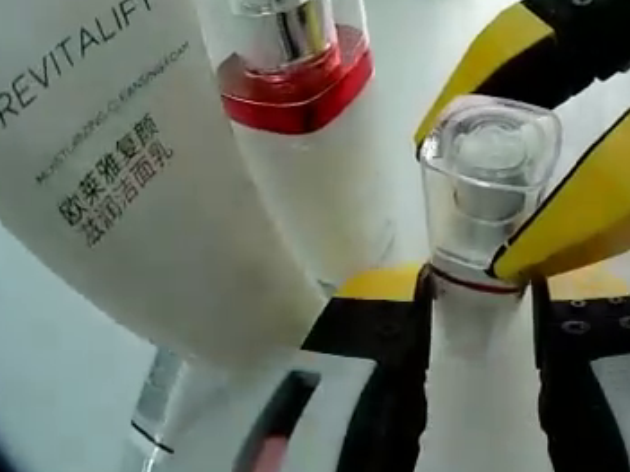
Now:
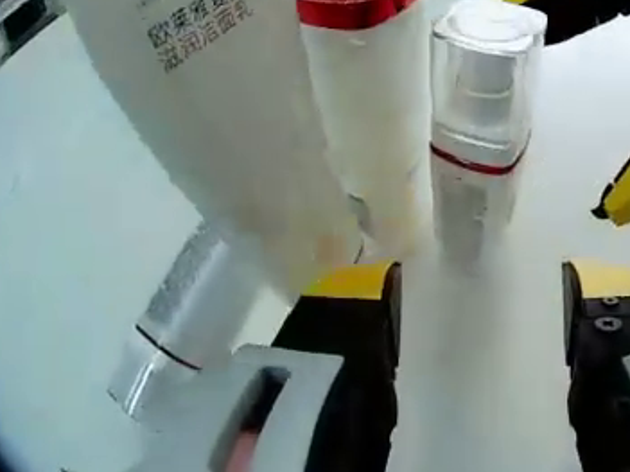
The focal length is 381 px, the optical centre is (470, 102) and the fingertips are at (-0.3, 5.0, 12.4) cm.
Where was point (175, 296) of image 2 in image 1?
[163, 393]
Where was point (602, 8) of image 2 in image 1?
[579, 74]
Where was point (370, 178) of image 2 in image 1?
[338, 268]
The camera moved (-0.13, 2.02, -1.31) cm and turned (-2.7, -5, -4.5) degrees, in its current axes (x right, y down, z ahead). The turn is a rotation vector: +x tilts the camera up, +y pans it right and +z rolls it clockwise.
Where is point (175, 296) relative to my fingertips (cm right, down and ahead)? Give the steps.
Same point in image 1: (163, 393)
Lens distortion: too large to triangulate
Estimated depth ≈ 10.9 cm
Right of the camera ≈ -12.6 cm
Down from the camera ≈ 8.3 cm
Offset = (right, down, depth) − fingertips = (-12.6, 8.3, 10.9) − (-0.3, 5.0, 12.4) = (-12.3, 3.3, -1.5) cm
Would closing now pinch that exact spot? no
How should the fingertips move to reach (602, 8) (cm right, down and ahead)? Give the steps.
Same point in image 1: (579, 74)
Lens distortion: too large to triangulate
Estimated depth ≈ 12.9 cm
Right of the camera ≈ 4.8 cm
Down from the camera ≈ -3.4 cm
Offset = (right, down, depth) − fingertips = (4.8, -3.4, 12.9) − (-0.3, 5.0, 12.4) = (5.1, -8.4, 0.5) cm
Would closing now pinch that exact spot? no
